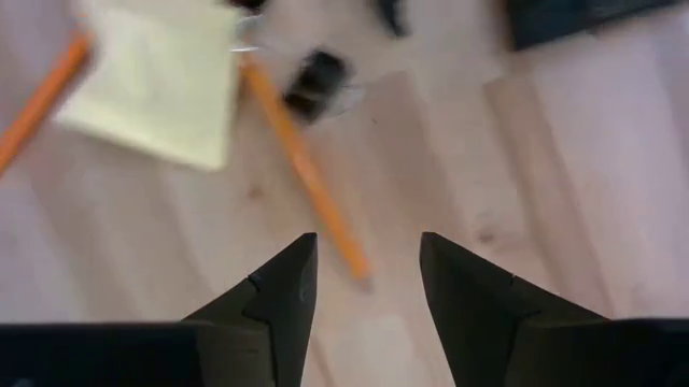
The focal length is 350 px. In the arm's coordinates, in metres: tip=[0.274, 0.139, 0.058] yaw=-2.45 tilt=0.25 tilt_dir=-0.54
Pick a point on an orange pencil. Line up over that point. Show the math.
Orange pencil: at (264, 90)
Spot straight below the gripper: (375, 211)
Gap right in the picture ≈ -0.054 m
Gap up in the picture ≈ 0.059 m
Picture right, in the arm's axes = (cos(yaw), sin(yaw)) = (cos(-2.45), sin(-2.45)) = (-0.770, -0.638)
Picture up, in the arm's axes = (-sin(yaw), cos(yaw)) = (0.638, -0.770)
Move = gap right · picture right + gap up · picture up = -0.054 · (-0.770, -0.638) + 0.059 · (0.638, -0.770) = (0.079, -0.011) m
Target = tip + move = (0.274, 0.139) + (0.079, -0.011) = (0.353, 0.128) m
Length of the move = √(0.079² + (-0.011)²) = 0.080 m
Already lined up (within 0.02 m)? 0.080 ≥ 0.02, so no
